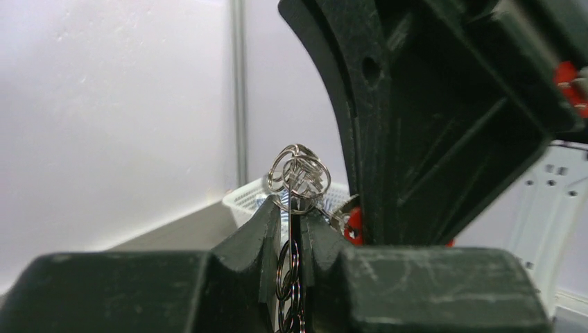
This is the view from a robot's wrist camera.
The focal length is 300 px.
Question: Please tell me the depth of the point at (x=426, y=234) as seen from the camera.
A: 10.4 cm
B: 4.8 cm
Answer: A

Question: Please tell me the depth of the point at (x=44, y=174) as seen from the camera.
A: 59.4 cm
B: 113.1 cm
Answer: A

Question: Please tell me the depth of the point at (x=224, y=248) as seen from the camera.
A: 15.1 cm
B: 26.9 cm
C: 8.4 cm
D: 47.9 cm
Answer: C

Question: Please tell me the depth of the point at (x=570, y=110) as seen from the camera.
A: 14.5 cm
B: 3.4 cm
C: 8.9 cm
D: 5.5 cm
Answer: C

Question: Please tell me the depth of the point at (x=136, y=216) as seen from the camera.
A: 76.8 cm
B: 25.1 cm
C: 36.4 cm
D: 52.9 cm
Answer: A

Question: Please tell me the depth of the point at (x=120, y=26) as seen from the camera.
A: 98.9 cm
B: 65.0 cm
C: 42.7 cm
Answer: B

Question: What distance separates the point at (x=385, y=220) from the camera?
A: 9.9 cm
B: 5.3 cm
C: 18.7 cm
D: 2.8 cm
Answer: A

